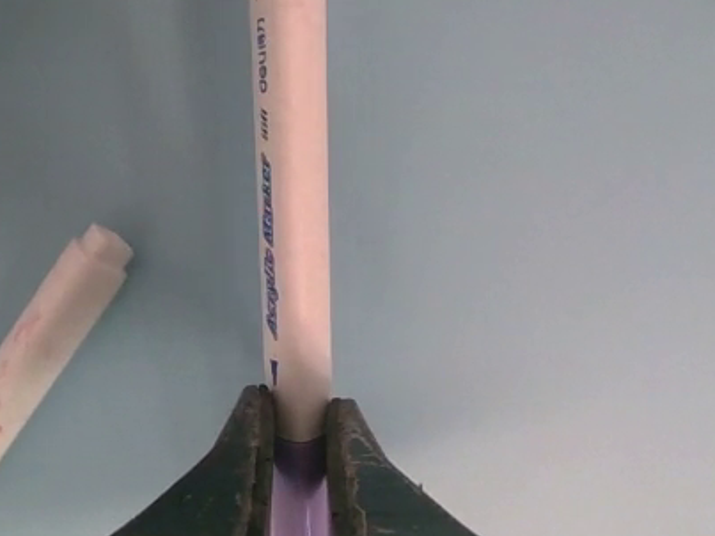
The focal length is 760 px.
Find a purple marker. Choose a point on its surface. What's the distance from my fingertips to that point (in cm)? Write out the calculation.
Where the fingertips would meet: at (309, 415), depth ≈ 14.9 cm
Purple marker: at (290, 118), depth ≈ 13.0 cm
Ahead = object depth - fingertip depth = 13.0 - 14.9 = -1.9 cm
Right of the fingertips ≈ -0.3 cm
Down from the fingertips ≈ -5.3 cm
Distance = sqrt(ahead^2 + right^2 + down^2) = sqrt((-1.9)^2 + (-0.3)^2 + (-5.3)^2) = 5.6 cm
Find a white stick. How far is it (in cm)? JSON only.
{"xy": [86, 277], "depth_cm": 15.2}
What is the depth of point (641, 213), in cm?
16.1
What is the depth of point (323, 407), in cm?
13.8
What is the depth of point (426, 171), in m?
0.159
